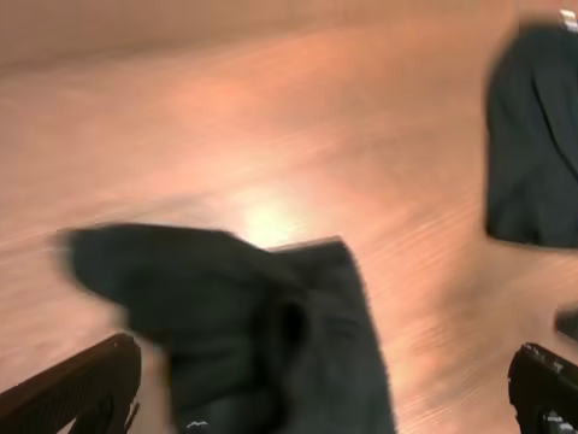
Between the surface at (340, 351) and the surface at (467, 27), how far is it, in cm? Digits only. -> 46.0
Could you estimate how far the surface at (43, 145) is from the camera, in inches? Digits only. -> 15.1
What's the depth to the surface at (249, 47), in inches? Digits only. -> 17.5
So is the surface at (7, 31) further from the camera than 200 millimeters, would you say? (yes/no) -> Yes.
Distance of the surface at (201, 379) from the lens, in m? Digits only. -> 0.328
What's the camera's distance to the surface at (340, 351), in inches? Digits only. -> 14.1
